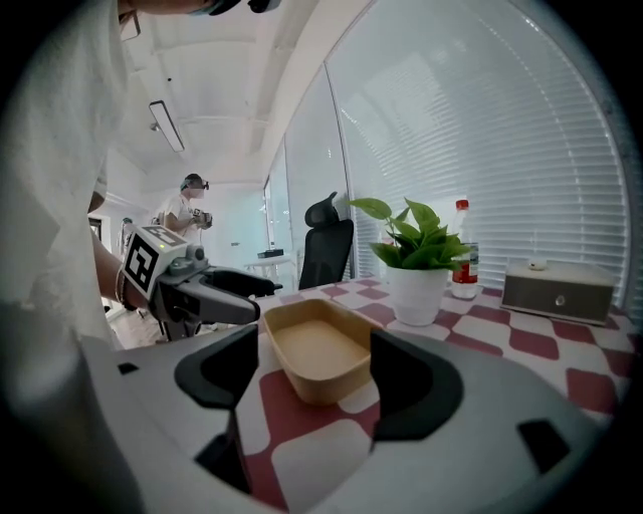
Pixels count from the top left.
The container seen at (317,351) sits 19 centimetres from the camera.
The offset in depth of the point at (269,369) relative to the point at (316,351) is -3 centimetres.
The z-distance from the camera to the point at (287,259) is 151 centimetres.
